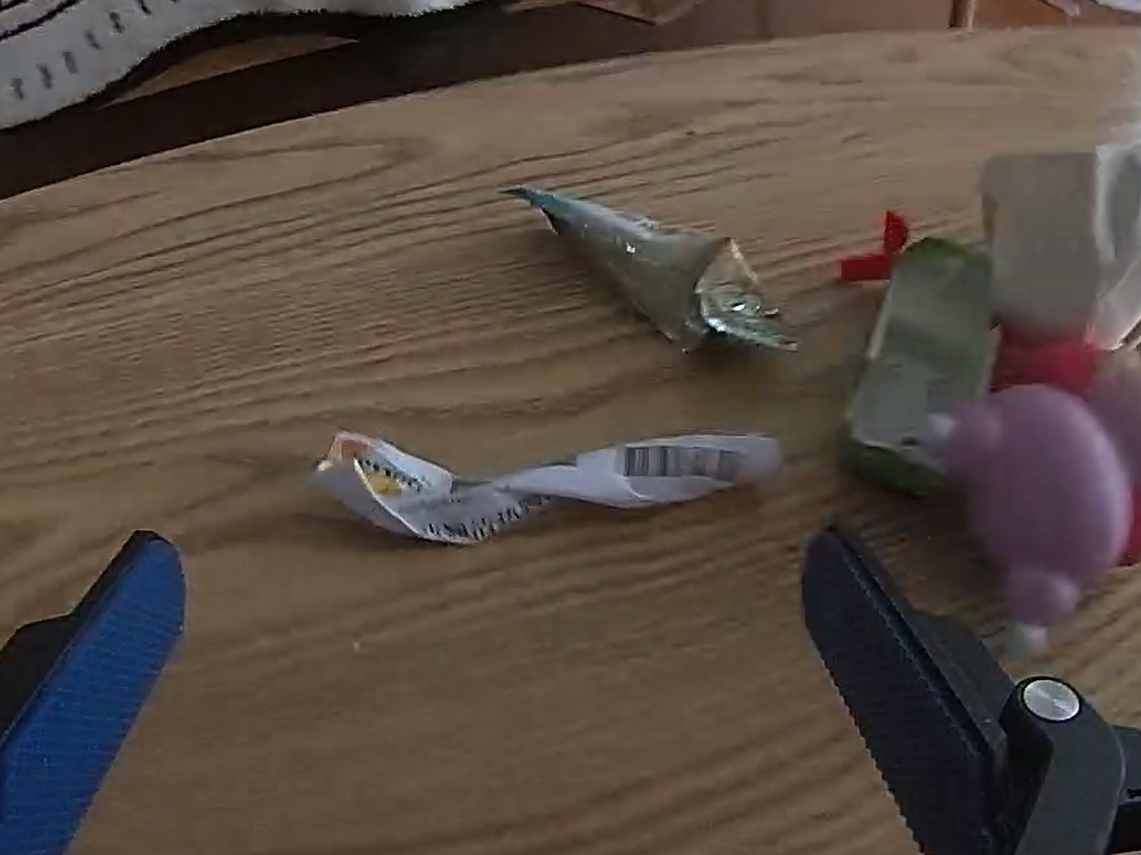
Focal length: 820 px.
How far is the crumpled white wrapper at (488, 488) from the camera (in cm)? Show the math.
Physical size ≈ 9.9 cm
Opposite edges: (321, 488), (726, 490)
Apparent size = √((726 - 321)² + (490 - 488)²) = 405 px
Distance = focal length · physical size / apparent size = 820 · 9.9 / 405 = 20.0 cm
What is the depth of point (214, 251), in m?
0.285
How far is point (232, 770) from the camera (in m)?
0.153
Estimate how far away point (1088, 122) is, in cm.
31.3
